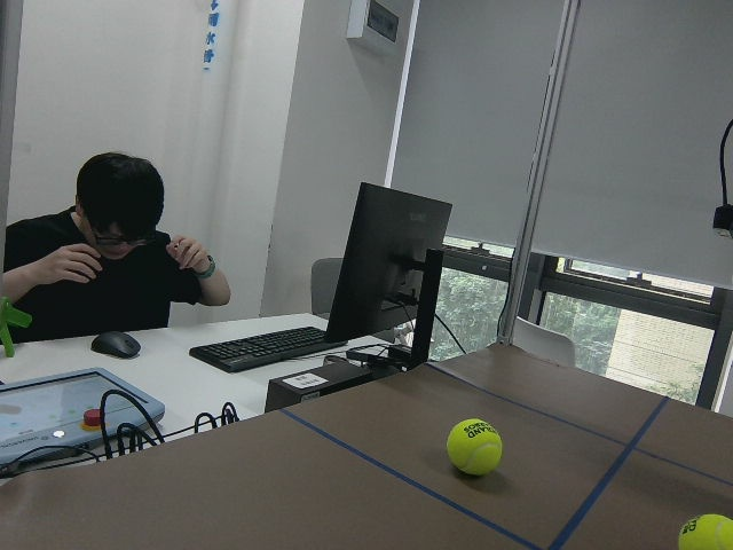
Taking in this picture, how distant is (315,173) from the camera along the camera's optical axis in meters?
2.516

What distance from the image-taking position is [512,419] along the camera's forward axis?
0.883 meters

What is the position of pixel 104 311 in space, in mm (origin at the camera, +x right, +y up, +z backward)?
(-628, -81, -1275)

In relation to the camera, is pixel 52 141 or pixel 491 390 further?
pixel 52 141

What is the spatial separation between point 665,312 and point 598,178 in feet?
2.279

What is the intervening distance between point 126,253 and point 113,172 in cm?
23.4

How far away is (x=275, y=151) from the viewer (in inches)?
90.87

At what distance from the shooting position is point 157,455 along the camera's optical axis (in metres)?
0.591

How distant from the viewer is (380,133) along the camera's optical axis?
9.459 ft

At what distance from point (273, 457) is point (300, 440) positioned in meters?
0.060

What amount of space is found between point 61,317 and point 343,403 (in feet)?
2.532

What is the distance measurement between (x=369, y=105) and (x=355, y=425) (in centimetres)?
227.3

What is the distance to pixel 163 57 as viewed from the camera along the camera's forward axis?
2.365 meters

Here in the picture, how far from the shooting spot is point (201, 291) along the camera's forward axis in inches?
57.71

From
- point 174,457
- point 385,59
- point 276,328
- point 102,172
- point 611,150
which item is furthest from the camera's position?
point 385,59

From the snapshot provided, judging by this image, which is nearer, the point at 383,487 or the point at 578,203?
the point at 383,487

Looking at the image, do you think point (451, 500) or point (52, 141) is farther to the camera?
point (52, 141)

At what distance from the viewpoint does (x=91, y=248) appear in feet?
3.890

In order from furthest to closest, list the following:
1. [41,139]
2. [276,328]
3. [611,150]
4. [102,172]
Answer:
[611,150] → [41,139] → [276,328] → [102,172]

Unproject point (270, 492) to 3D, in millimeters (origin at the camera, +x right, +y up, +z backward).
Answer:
(-101, -227, -562)

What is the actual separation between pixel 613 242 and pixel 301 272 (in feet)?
4.760

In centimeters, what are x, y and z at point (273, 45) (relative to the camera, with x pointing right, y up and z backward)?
(-40.2, 99.8, -228.5)

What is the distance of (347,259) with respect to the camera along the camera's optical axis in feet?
3.261
